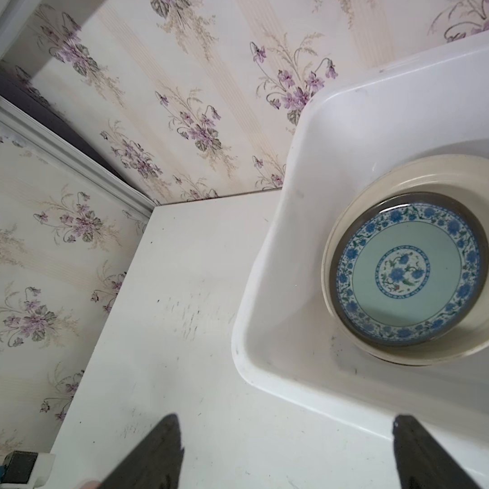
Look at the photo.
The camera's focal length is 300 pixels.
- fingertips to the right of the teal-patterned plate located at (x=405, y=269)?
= no
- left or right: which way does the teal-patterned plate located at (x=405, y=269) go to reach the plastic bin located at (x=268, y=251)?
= left
